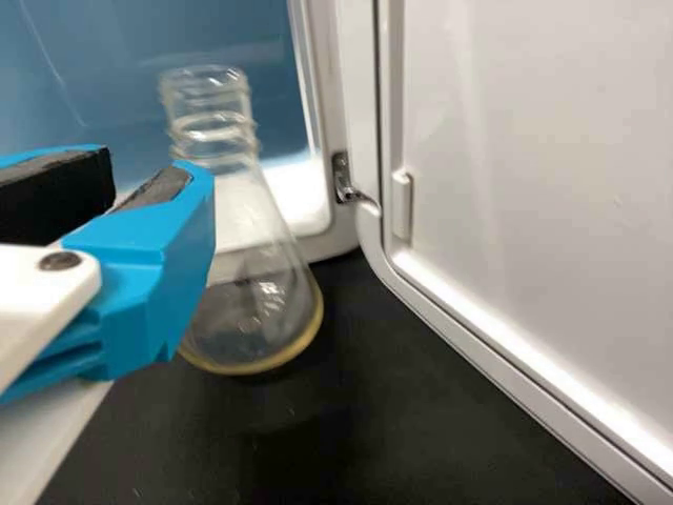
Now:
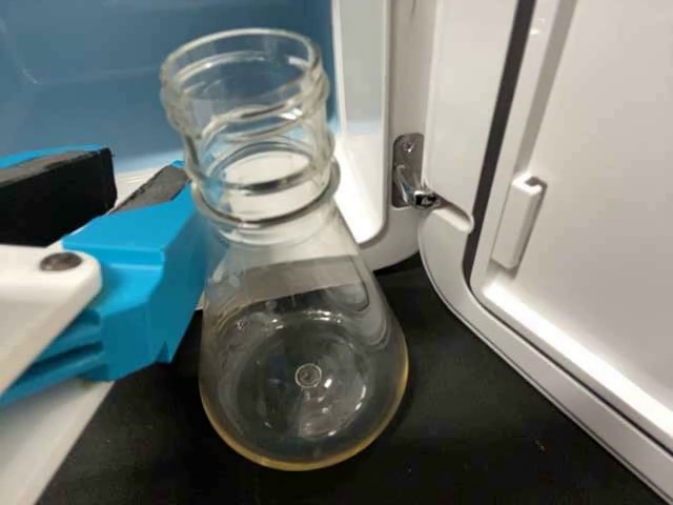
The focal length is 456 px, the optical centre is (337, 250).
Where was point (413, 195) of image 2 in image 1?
[344, 193]
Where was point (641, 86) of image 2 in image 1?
[440, 111]
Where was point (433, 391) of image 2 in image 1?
[360, 333]
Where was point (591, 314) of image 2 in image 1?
[450, 264]
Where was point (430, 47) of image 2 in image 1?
[342, 92]
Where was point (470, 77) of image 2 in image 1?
[361, 109]
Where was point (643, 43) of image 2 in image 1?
[435, 86]
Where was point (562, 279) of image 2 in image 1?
[433, 243]
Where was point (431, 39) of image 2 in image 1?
[341, 86]
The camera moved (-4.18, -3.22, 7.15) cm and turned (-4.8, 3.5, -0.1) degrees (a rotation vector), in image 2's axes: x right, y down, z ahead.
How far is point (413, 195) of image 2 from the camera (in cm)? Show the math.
Same point in image 1: (344, 193)
Lens distortion: small
Without the rotation = (344, 193) rotated by (4.8, -3.5, 0.1) degrees = (316, 154)
Parallax in x = 316 - 413 = -97 px
Pixels from centre = 316 - 337 = -21 px
Depth = (focal length * move right - pixels from centre * move ahead) / parallax = (456 * (-4.18) - (-21) * 7.15) / (-97) = (-1906.08 - (-150.15)) / (-97) = -1755.93 / (-97) = 18.1 cm
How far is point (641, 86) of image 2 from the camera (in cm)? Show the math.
Same point in image 1: (440, 111)
Lens distortion: small
Without the rotation = (440, 111) rotated by (4.8, -3.5, 0.1) degrees = (414, 70)
Parallax in x = 414 - 641 = -227 px
Pixels from centre = 414 - 337 = 77 px
Depth = (focal length * move right - pixels from centre * move ahead) / parallax = (456 * (-4.18) - 77 * 7.15) / (-227) = (-1906.08 - 550.55) / (-227) = -2456.63 / (-227) = 10.8 cm
